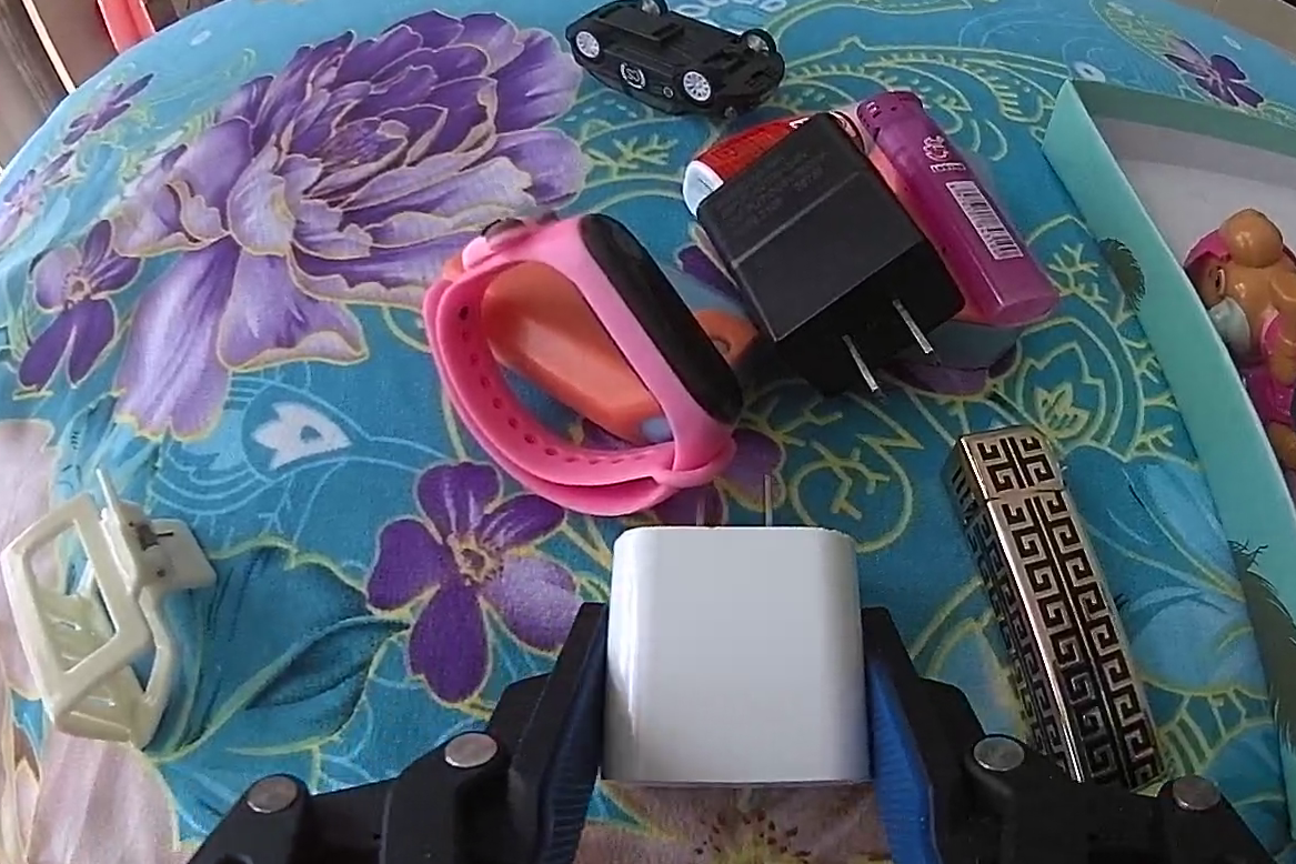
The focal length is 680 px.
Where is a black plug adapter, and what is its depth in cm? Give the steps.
Pixel: (822, 249)
Endpoints: (757, 319), (903, 209)
Apparent size = sqrt((903 - 757)**2 + (319 - 209)**2) = 183 px
Physical size ~ 3.7 cm
Distance from the camera = focal length * physical size / apparent size = 680 * 3.7 / 183 = 13.7 cm
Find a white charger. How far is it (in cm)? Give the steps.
Pixel: (735, 630)
Endpoints: (608, 655), (862, 655)
Apparent size = 862 - 608 = 254 px
Physical size ~ 4.0 cm
Distance from the camera = focal length * physical size / apparent size = 680 * 4.0 / 254 = 10.7 cm
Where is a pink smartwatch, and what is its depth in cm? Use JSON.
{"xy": [643, 314], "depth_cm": 11.2}
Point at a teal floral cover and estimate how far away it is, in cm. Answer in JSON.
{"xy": [180, 299], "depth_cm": 16.2}
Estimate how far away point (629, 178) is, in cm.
18.6
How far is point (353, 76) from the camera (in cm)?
21.9
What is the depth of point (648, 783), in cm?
9.2
